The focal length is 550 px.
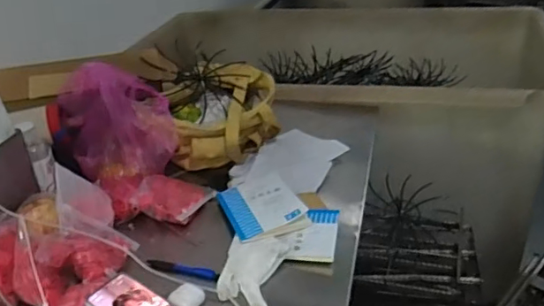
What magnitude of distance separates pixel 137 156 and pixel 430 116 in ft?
2.324

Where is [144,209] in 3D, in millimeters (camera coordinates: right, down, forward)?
(-224, 98, 958)

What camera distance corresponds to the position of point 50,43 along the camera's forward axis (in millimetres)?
1683

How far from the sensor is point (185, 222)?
95.5cm

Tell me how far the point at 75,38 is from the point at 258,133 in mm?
919

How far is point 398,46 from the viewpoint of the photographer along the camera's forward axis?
1.871 meters

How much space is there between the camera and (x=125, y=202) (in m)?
0.973

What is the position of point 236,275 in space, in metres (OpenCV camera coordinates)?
(-0.054, 0.186, 0.827)

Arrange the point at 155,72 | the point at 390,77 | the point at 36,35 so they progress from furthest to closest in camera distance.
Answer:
1. the point at 390,77
2. the point at 36,35
3. the point at 155,72

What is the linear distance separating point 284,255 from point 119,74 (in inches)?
18.65

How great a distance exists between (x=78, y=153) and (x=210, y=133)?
24.9cm

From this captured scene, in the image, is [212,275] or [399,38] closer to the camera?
[212,275]

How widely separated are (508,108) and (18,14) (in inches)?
53.02

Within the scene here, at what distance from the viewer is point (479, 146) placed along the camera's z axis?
1308mm

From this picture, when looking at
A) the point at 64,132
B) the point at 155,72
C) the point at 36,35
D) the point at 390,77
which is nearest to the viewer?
the point at 64,132

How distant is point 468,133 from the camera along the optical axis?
1.309 metres

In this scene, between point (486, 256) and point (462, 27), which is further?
point (462, 27)

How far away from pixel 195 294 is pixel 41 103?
1.637 ft

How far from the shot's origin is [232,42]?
6.567 feet

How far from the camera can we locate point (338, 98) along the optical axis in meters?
1.391

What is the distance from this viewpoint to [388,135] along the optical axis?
1348 mm

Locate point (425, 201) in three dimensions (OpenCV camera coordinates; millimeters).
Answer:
(378, 119, 1345)

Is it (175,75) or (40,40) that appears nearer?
(175,75)
